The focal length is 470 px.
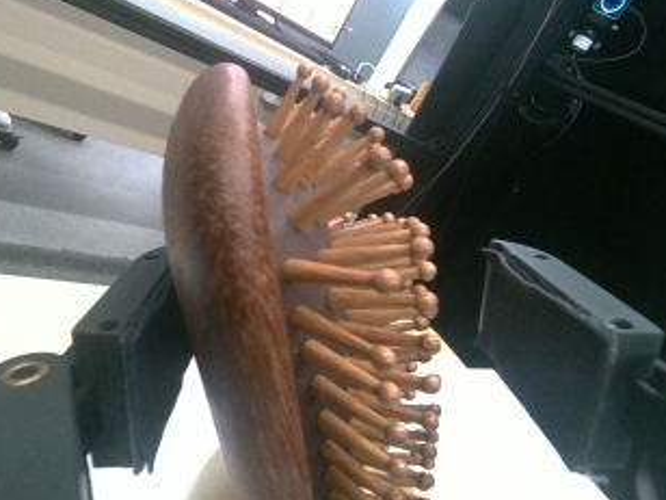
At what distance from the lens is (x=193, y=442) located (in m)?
0.257

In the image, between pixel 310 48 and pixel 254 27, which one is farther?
pixel 310 48

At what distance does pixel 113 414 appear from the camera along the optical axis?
0.224 ft

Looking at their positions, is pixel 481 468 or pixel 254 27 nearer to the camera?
pixel 481 468

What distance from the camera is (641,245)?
1.140 metres

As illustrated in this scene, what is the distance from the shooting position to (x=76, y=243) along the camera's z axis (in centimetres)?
130.9

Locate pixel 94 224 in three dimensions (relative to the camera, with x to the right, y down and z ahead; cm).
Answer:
(-75.9, -8.2, 142.5)

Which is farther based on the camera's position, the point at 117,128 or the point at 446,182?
the point at 446,182

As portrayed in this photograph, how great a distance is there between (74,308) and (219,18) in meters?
1.076

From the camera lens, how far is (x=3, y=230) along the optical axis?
1.185 metres

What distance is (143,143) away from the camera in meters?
1.277

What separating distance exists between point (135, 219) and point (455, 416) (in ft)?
4.636

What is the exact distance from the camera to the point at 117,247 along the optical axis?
1.394 meters

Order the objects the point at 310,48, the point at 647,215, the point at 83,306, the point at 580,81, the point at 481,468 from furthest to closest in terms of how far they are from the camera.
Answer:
the point at 310,48 > the point at 580,81 > the point at 647,215 > the point at 481,468 > the point at 83,306

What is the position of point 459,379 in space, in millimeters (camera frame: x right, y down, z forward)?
(126, 131, 487)

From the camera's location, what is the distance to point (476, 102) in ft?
4.246

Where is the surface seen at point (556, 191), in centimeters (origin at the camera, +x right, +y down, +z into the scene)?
(59.9, -15.8, 131.6)

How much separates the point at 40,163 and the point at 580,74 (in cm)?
168.3

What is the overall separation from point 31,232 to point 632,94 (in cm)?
159.9

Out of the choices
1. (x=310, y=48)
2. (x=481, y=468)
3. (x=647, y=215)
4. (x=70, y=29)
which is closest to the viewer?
(x=481, y=468)

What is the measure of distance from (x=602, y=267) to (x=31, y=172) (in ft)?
5.566

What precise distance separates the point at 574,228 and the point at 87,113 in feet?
4.238

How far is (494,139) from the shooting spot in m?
1.338
